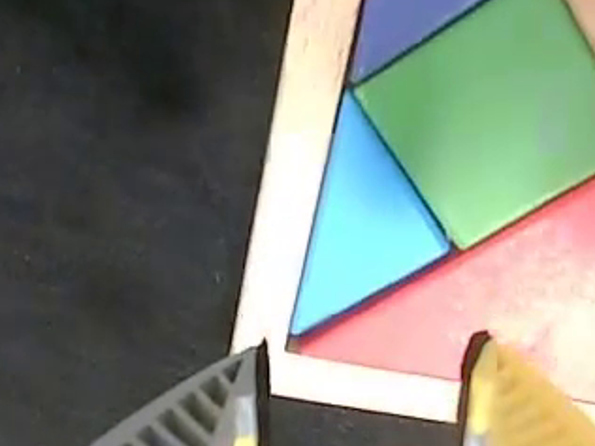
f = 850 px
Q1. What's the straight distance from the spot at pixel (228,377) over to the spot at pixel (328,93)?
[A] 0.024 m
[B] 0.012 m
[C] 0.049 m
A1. [C]

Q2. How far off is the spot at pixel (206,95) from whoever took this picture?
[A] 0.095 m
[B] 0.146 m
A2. [B]

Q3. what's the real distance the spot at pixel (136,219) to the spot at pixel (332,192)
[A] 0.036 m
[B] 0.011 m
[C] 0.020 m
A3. [A]

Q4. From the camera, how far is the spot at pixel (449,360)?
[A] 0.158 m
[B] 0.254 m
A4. [A]

